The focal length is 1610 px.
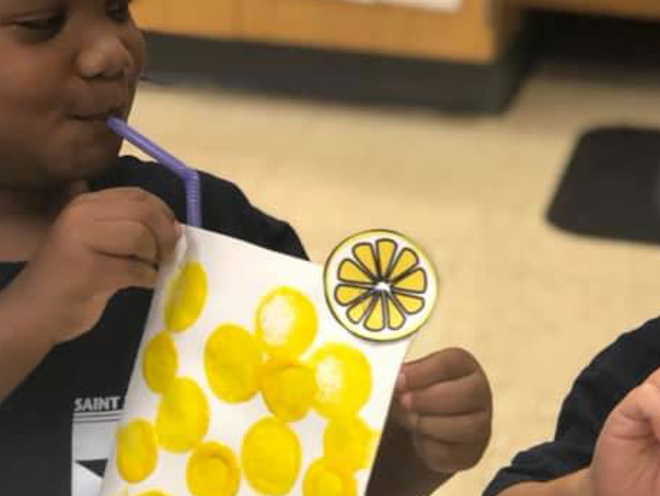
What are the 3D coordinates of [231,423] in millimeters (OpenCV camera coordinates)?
(-39, 69, 643)

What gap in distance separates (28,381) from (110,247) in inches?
4.4

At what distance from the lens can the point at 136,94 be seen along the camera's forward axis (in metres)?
0.73

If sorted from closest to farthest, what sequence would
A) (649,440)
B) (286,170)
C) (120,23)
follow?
(649,440) → (120,23) → (286,170)

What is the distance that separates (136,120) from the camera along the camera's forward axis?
2.54 ft

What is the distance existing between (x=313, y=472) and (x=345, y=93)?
5.13 feet

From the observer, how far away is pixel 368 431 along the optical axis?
2.00ft

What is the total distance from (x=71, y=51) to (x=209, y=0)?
4.77 ft

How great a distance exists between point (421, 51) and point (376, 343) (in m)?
1.54

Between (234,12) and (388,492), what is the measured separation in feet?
4.83

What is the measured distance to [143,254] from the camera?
64cm

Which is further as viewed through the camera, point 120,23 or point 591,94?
point 591,94

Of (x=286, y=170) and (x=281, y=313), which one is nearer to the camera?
(x=281, y=313)

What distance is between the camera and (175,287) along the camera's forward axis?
0.65m

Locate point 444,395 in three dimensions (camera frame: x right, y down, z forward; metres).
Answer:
(0.05, 0.06, 0.66)

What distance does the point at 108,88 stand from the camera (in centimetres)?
68

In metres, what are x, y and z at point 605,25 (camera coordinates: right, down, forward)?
(0.38, -0.30, 2.18)

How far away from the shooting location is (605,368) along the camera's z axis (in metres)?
0.69

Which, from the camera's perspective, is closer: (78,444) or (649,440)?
(649,440)

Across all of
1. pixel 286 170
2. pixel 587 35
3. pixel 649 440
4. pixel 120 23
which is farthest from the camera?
pixel 587 35

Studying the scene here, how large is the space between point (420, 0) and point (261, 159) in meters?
0.38

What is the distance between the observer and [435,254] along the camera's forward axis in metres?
1.72

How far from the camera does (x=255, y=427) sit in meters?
0.64
